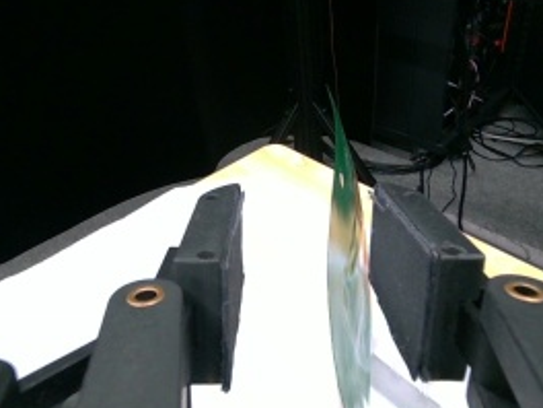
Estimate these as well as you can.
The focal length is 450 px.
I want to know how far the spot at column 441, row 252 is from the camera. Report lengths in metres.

0.073 m

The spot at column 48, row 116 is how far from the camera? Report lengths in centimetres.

121.5 cm

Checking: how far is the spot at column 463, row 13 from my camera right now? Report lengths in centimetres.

154.3 cm

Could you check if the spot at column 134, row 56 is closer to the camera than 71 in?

Yes

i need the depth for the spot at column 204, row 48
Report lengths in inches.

56.7 in

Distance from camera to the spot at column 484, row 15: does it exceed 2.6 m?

No

